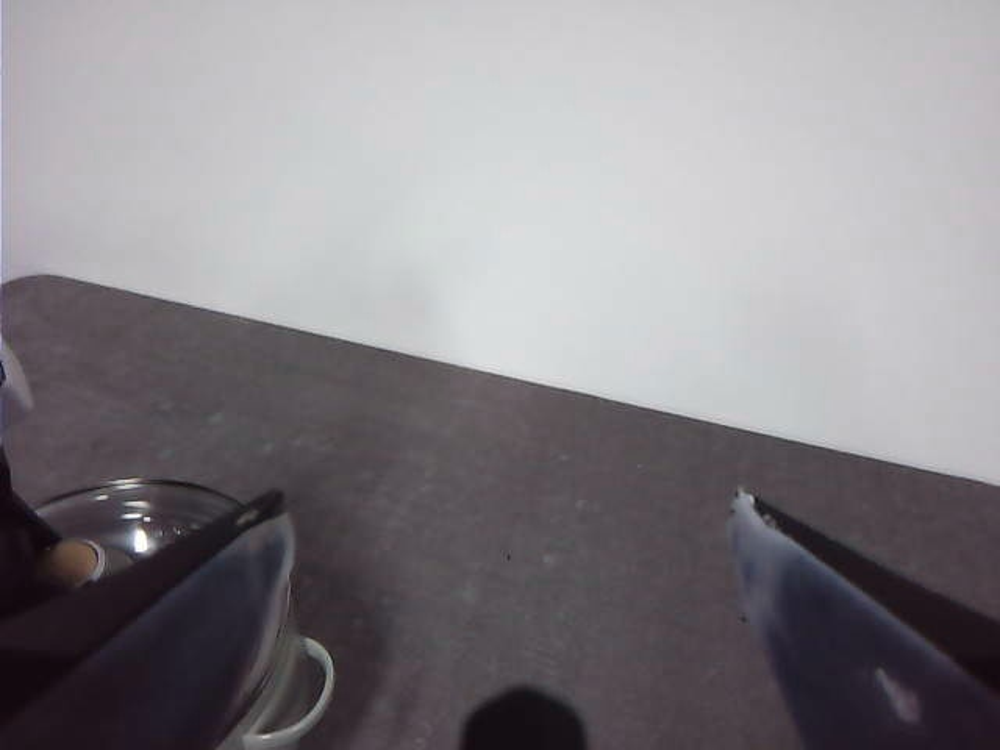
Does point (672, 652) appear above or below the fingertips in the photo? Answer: In the photo, point (672, 652) is below the fingertips.
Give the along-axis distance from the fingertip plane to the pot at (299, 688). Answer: The approach depth from the fingertips to the pot at (299, 688) is about 23.4 cm.
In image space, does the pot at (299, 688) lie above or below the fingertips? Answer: In the image, the pot at (299, 688) is below the fingertips.
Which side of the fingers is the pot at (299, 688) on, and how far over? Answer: To be in line with the pot at (299, 688), the fingertips should slide 13.6 cm left.
